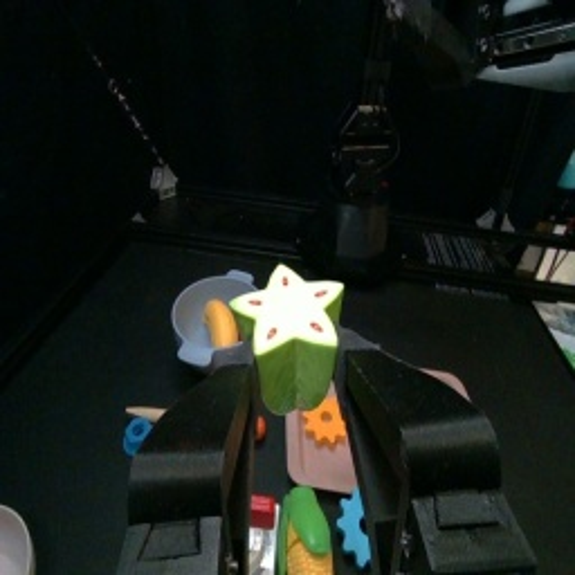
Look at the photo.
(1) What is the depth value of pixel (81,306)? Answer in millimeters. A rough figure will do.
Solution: Approximately 603 millimeters.
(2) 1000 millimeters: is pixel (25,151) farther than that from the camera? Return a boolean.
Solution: False
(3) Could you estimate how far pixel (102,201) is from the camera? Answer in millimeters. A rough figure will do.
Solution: The depth is 672 millimeters.
